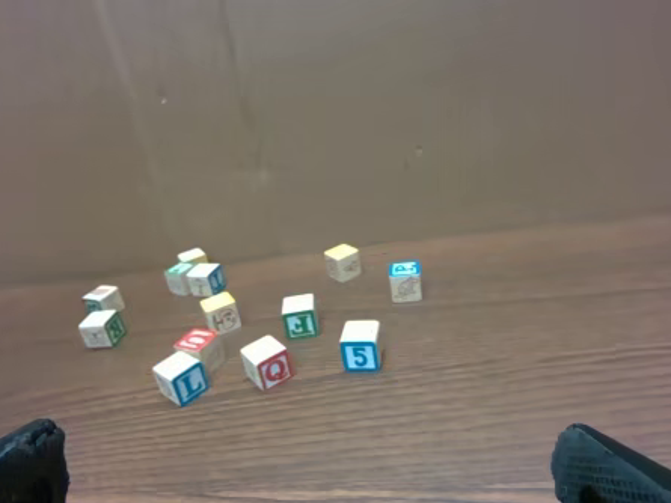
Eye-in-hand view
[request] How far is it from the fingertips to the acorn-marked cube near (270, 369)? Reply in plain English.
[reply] Looks like 0.311 m.
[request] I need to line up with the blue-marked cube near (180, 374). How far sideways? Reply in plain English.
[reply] Estimate: 0.117 m to the left.
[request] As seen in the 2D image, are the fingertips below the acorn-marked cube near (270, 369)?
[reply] Yes.
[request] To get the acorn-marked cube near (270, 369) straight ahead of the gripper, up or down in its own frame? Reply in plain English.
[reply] It's down.
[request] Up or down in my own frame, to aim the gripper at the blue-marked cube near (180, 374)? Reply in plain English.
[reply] Shift down.
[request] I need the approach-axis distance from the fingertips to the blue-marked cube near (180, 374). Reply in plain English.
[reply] 0.254 m or so.
